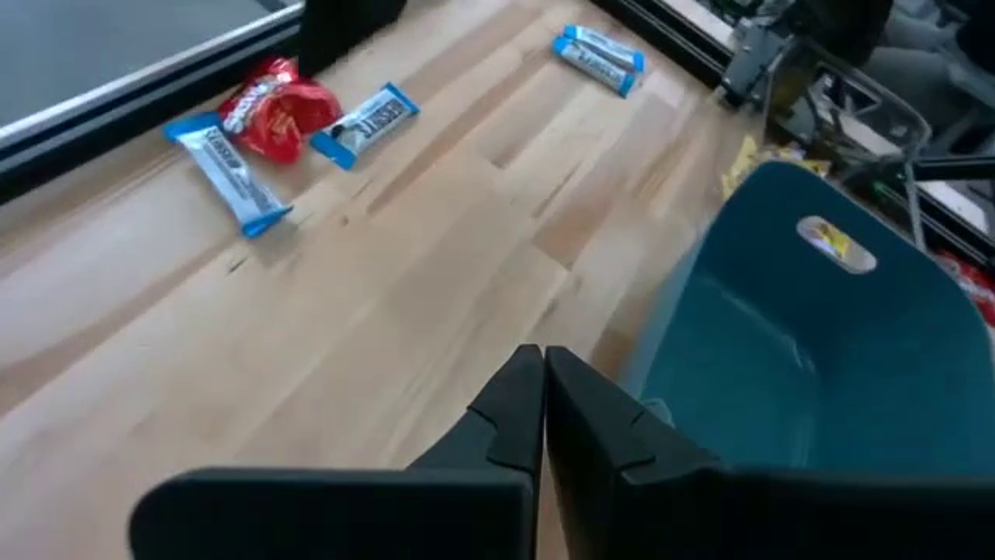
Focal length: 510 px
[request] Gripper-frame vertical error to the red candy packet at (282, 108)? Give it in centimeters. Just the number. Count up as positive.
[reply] +5.2
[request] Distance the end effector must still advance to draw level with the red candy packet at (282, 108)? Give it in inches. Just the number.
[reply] 10.5
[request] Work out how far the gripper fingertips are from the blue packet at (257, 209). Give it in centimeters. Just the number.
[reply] 25.9
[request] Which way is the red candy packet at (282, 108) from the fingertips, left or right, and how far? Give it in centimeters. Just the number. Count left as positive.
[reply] +16.1
